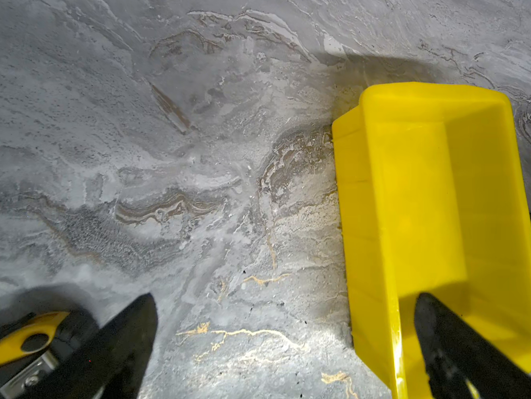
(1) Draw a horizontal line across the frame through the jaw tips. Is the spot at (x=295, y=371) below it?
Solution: yes
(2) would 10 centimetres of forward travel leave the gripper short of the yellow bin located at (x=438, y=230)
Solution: yes
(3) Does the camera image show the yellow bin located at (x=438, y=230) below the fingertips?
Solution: no
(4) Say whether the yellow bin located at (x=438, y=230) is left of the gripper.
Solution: no
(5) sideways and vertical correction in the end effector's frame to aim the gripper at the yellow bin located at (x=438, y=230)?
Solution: 17.9 centimetres right, 12.1 centimetres down
